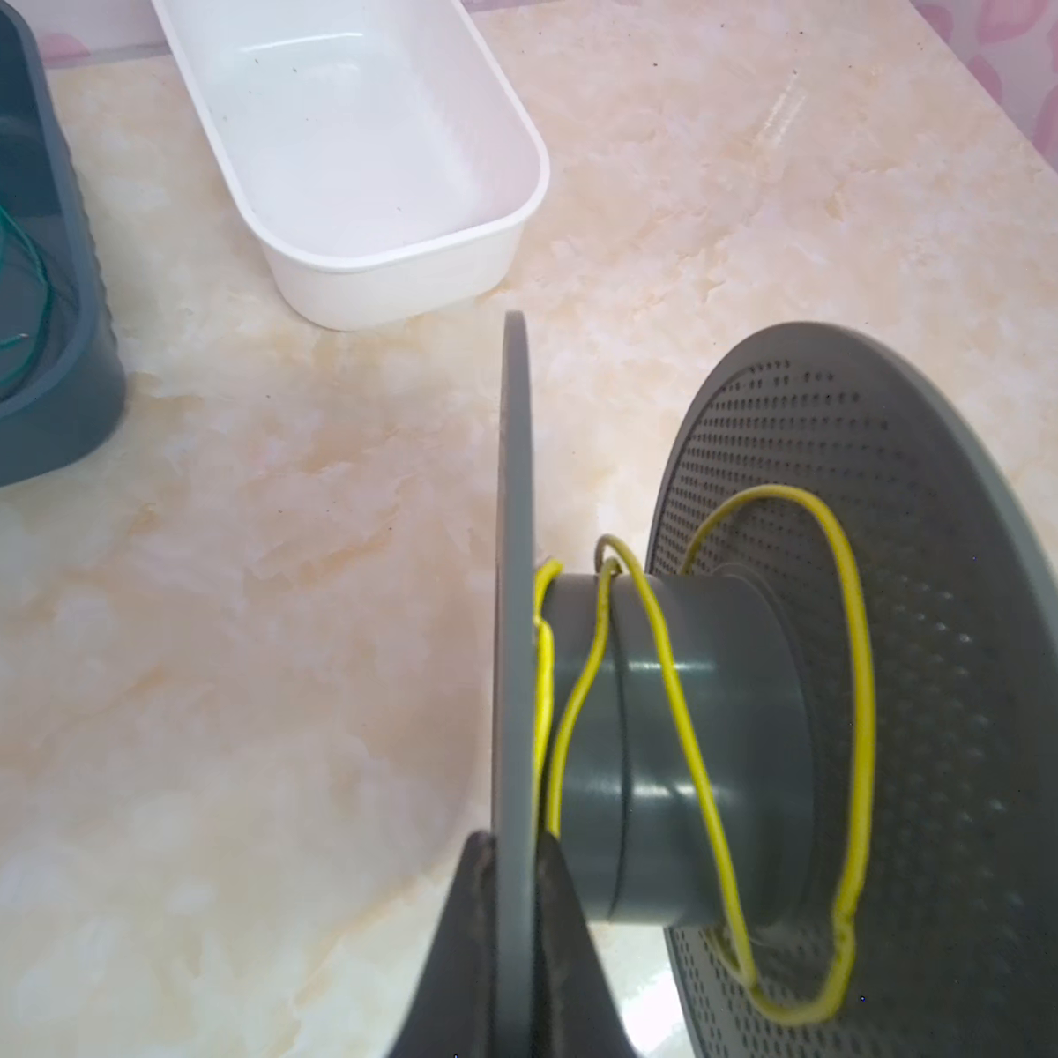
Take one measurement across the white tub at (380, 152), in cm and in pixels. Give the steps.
Real size ≈ 17.4 cm
Edge pixels: (228, 184), (500, 70)
Apparent size = √((500 − 228)² + (184 − 70)²) = 295 px
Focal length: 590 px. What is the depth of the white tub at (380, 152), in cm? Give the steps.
Depth = focal length × real size / apparent size = 590 × 17.4 / 295 = 34.8 cm
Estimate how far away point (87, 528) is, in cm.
28.1
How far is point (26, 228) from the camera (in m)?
0.328
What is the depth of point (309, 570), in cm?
29.1
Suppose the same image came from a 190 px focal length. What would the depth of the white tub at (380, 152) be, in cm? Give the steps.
Depth = focal length × real size / apparent size = 190 × 17.4 / 295 = 11.2 cm
